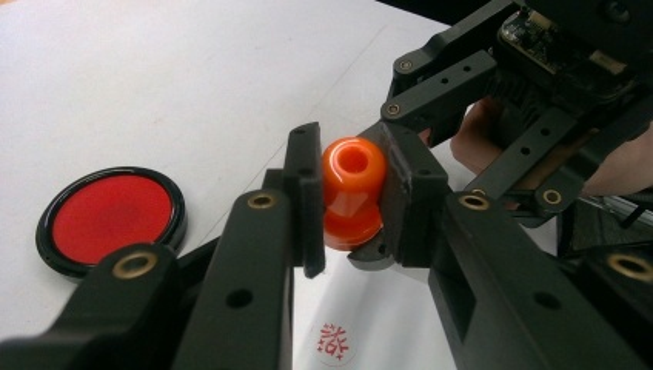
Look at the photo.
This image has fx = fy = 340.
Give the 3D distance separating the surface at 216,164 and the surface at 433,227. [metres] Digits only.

0.174

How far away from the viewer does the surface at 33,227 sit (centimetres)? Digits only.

17.6

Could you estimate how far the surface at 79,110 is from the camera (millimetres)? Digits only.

233

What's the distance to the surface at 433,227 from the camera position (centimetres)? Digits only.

8.2

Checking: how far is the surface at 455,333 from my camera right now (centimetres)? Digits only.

7.2

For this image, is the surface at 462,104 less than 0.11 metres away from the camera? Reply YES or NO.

NO.

